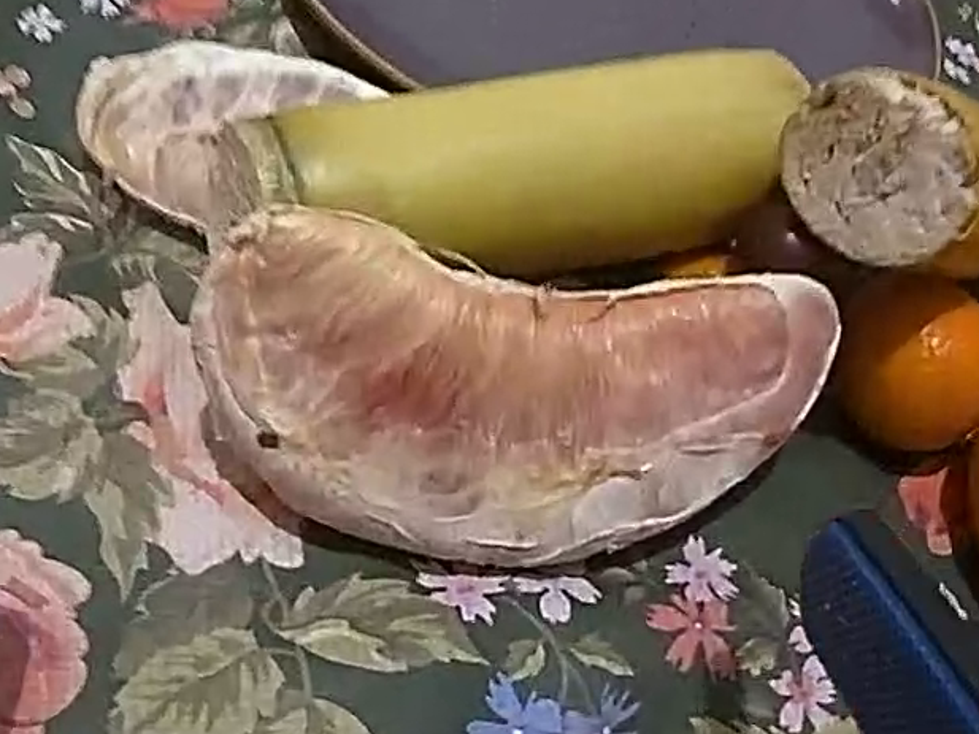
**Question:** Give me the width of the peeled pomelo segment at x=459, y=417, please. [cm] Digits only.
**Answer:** 4.3

